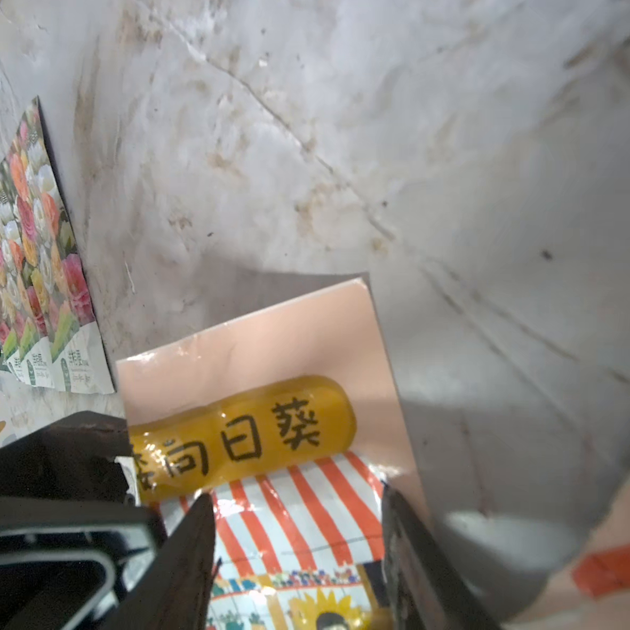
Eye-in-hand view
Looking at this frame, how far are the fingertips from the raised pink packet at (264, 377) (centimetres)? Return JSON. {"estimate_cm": 3}
